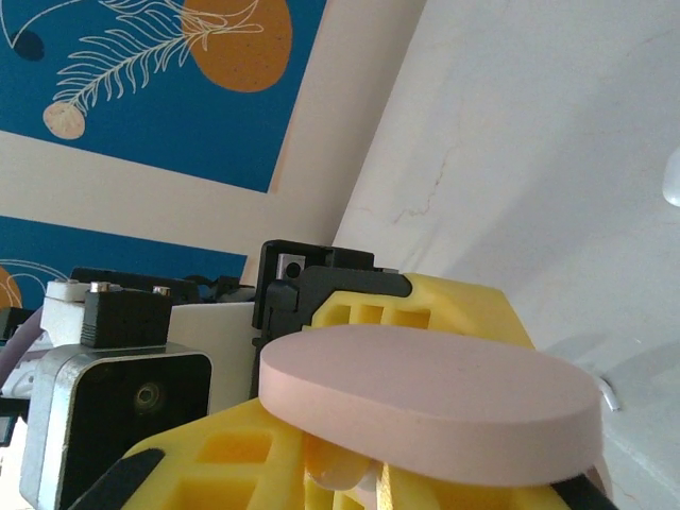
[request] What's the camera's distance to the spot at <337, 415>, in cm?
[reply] 6.1 centimeters.
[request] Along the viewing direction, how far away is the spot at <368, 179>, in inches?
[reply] 26.8 inches.
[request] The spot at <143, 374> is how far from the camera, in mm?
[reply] 112 millimeters.
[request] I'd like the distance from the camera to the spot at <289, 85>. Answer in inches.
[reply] 25.8 inches.
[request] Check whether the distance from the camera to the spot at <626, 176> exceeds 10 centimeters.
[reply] Yep.
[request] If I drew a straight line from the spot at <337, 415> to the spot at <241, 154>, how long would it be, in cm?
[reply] 66.1 centimeters.
